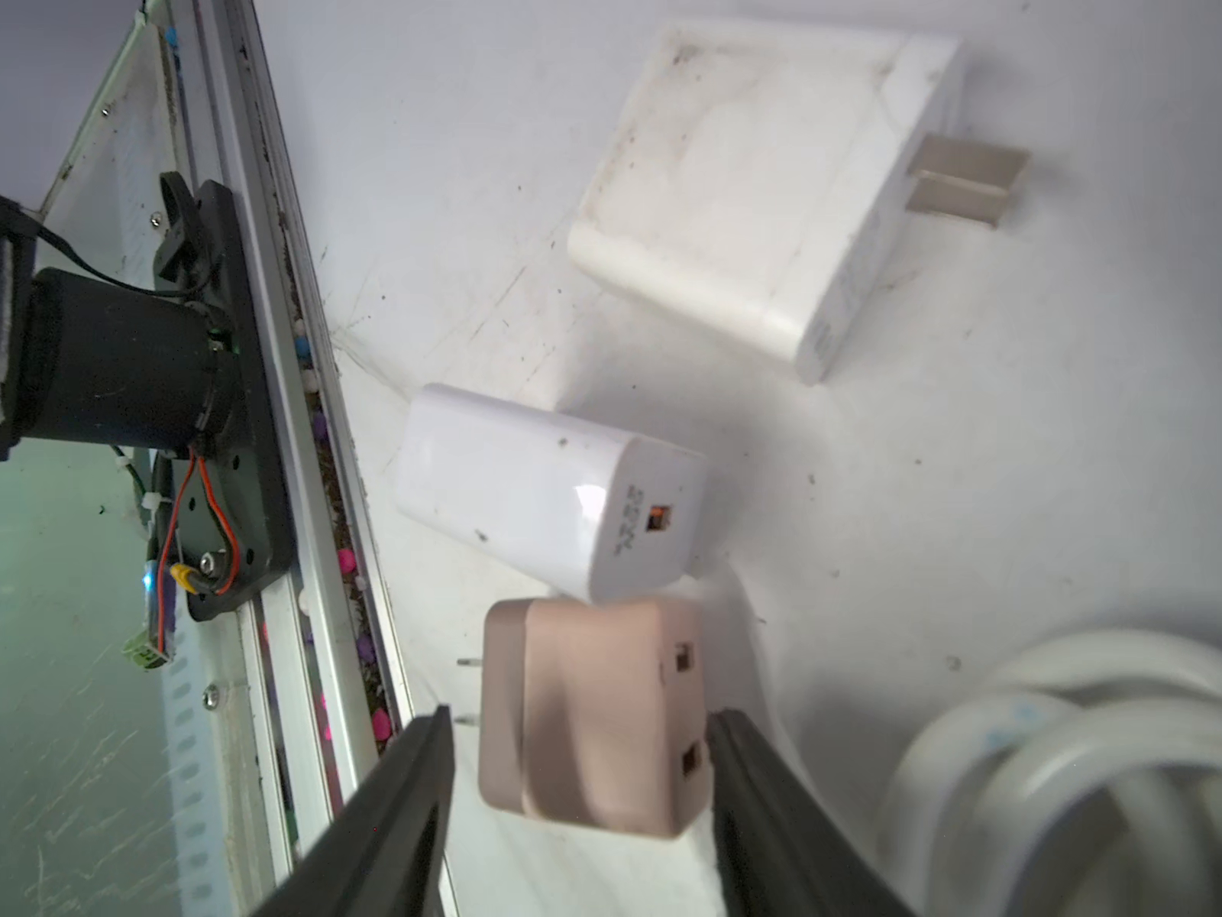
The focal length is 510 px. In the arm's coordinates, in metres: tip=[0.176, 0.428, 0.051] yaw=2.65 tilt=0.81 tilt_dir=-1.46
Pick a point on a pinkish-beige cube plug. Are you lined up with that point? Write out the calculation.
Pinkish-beige cube plug: pixel (602, 714)
Going straight down, the gripper lands at: (595, 729)
Error right in the image ≈ 0.002 m
Error up in the image ≈ 0.002 m
Image right, in the arm's axes = (cos(yaw), sin(yaw)) = (cos(2.65), sin(2.65)) = (-0.882, 0.472)
Image up, in the arm's axes = (-sin(yaw), cos(yaw)) = (-0.472, -0.882)
Move = error right * image right + error up * image up = 0.002 * (-0.882, 0.472) + 0.002 * (-0.472, -0.882) = (-0.003, -0.001) m
New position = tip + move = (0.176, 0.428) + (-0.003, -0.001) = (0.173, 0.427) m
Distance to move = sqrt((-0.003)^2 + (-0.001)^2) = 0.003 m
Lined up (within 0.02 m)? 0.003 < 0.02, so yes
